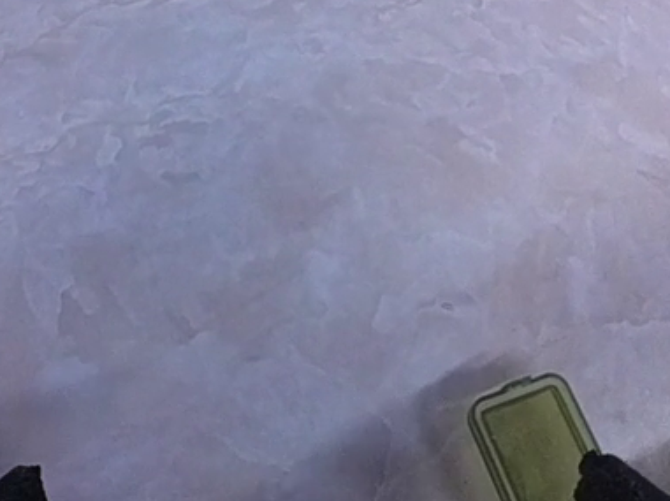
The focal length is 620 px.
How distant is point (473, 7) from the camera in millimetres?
271

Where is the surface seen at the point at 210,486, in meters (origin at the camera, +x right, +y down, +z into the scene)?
(-0.029, 0.057, 0.140)

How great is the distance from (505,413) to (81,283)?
0.12 m

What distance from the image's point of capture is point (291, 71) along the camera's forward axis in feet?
0.74

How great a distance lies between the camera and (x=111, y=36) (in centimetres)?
22.7

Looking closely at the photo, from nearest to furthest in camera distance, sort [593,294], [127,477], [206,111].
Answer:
[127,477], [593,294], [206,111]

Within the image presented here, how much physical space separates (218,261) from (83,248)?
1.60 inches

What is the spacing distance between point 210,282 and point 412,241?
0.204 ft

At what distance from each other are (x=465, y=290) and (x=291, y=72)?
0.348 feet

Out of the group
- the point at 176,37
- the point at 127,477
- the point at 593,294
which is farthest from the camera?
the point at 176,37

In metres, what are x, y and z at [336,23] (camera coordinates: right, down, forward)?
(0.001, -0.094, 0.248)

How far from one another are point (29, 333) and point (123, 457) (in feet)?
0.15

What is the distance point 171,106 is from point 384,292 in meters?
0.10

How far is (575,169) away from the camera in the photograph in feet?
0.71

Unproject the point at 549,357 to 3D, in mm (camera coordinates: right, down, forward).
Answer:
(62, 32, 173)

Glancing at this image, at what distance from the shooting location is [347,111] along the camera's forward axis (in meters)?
0.22

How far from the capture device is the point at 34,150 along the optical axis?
18.9cm

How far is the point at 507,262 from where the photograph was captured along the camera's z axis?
0.19 metres

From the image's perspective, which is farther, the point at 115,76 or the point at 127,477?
the point at 115,76

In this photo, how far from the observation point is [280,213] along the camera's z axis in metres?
0.19

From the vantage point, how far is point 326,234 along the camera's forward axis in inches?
7.35

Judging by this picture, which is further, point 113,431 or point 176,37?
point 176,37

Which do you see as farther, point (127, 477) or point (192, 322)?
point (192, 322)
